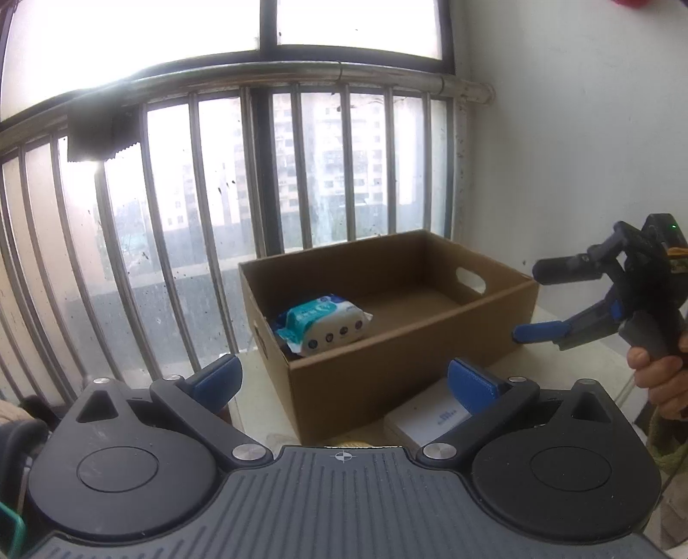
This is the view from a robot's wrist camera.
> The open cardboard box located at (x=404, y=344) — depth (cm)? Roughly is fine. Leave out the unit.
28
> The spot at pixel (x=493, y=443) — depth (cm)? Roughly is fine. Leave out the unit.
6
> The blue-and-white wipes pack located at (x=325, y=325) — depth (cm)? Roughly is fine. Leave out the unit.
39
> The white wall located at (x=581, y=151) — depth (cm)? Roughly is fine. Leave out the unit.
57
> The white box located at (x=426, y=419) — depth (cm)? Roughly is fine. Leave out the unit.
28
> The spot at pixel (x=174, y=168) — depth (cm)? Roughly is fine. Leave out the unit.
61
